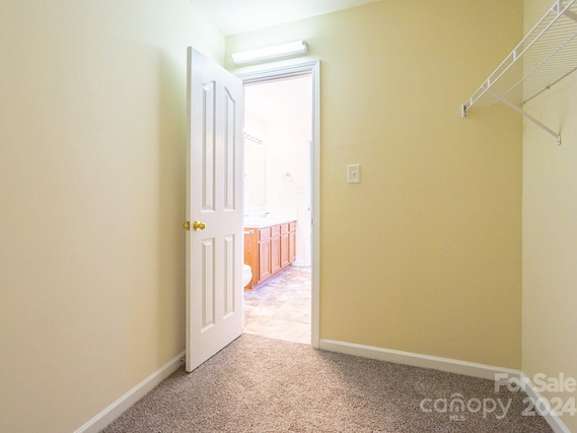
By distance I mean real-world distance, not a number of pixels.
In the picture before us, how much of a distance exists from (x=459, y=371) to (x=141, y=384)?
1.88 meters

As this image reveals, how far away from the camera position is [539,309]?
162 cm

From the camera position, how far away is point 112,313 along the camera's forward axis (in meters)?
1.43

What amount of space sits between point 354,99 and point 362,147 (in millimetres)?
338

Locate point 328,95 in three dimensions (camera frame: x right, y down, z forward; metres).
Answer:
(0.28, -0.86, 2.16)

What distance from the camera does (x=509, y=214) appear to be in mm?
1827

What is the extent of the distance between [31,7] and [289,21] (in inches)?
64.6

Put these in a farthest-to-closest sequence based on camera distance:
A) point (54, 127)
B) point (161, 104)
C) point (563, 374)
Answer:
point (161, 104)
point (563, 374)
point (54, 127)

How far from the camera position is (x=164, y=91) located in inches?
69.5

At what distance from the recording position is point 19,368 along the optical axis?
41.1 inches

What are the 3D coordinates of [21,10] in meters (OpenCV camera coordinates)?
(-0.96, -0.74, 1.04)

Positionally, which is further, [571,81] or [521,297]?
[521,297]

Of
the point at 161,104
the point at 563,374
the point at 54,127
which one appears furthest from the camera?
the point at 161,104

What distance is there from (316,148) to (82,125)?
1.42 metres

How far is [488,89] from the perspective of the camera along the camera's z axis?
4.65 feet

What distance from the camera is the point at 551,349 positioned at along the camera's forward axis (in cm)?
151

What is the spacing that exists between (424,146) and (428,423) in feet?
5.02

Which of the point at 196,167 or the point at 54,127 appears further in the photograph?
the point at 196,167

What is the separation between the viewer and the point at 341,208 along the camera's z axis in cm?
214

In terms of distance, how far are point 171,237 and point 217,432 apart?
1.07m

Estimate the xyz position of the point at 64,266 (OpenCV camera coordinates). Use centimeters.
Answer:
(-93, 20, 120)

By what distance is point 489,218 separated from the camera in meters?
1.86

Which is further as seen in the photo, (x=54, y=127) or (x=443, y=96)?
(x=443, y=96)
